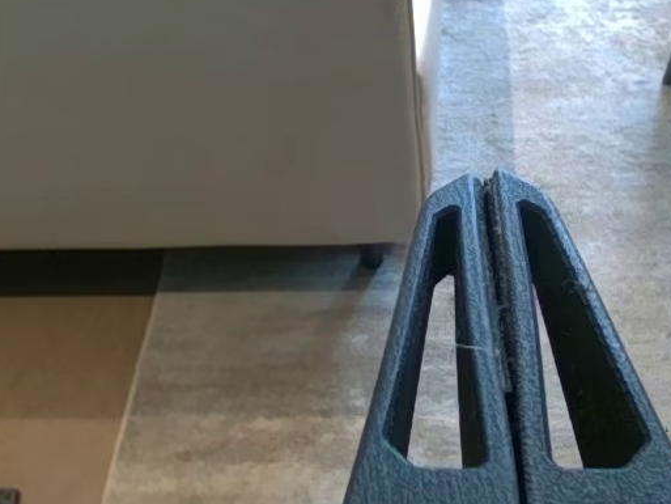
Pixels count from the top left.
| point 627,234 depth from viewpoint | 1.29m |
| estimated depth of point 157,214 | 1.16m |
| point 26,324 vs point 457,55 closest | Point 26,324 |
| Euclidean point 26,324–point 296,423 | 0.48m |
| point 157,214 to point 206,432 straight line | 0.31m |
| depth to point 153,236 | 1.21m |
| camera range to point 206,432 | 1.19m |
